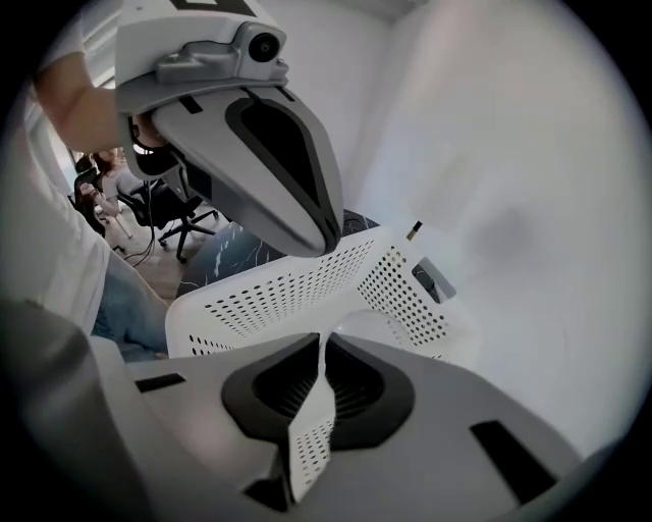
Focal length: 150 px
Estimate, in the real 3D scene, the distance from the surface at (340, 282) to the surface at (394, 137). Give it in mm.
954mm
Distance from camera: which is greater, the surface at (273, 228) or the surface at (340, 282)?
the surface at (340, 282)
Could you estimate how far the surface at (453, 313) is from the camera in mm?
205mm
how far away is the surface at (215, 305) from the camera in this shot
Give it in mm.
161mm
Is the surface at (394, 137) more than 2000mm from where the picture was taken? Reply YES or NO.
NO
I need to know: is the surface at (354, 302) nearer the camera than the surface at (260, 178) is? Reply YES or NO.
NO
